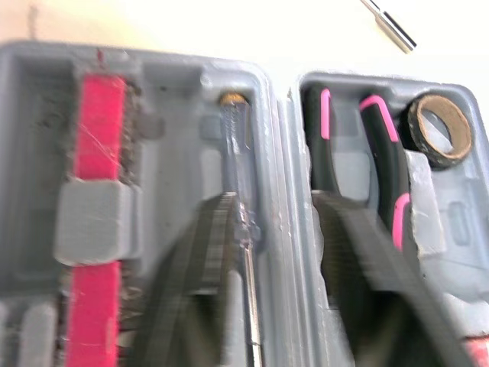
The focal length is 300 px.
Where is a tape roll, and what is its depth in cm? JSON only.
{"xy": [438, 105], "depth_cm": 16.8}
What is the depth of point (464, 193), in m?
0.16
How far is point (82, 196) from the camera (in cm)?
11.0
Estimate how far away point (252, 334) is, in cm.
11.6
